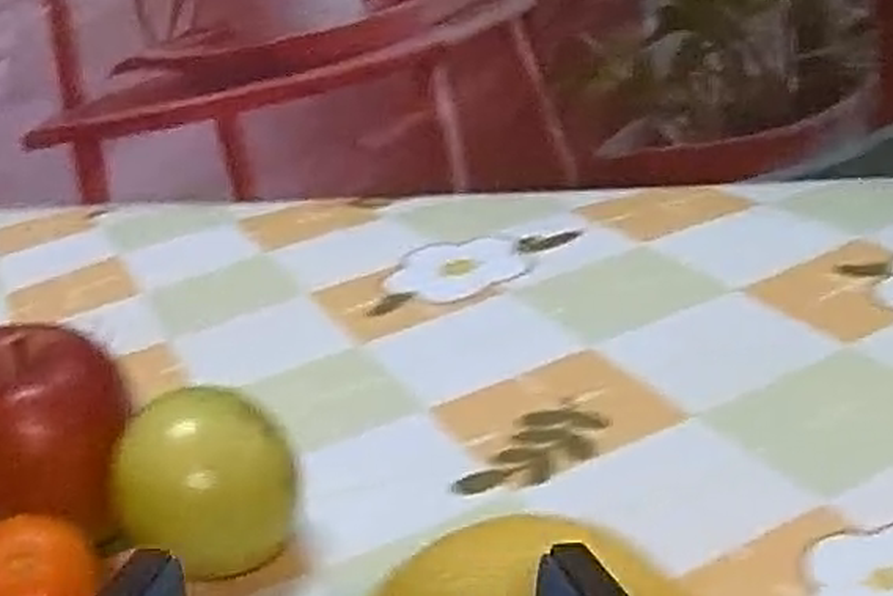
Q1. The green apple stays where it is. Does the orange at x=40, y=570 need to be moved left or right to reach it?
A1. right

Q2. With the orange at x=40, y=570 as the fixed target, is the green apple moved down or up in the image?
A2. down

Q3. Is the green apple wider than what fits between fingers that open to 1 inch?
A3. yes

